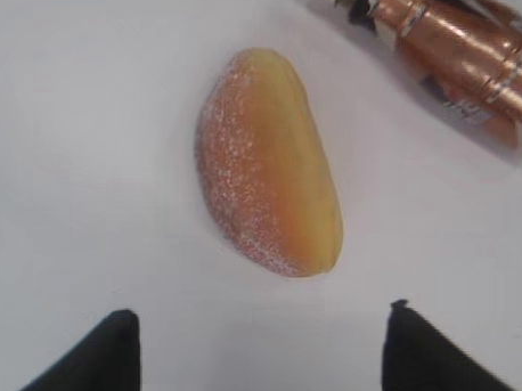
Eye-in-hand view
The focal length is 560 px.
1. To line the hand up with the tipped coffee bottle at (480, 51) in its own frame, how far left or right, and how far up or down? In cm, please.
10.7 centimeters right and 4.2 centimeters up
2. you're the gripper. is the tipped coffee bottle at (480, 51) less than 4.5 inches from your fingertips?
no
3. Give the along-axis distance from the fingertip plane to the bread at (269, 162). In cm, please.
13.9 centimeters
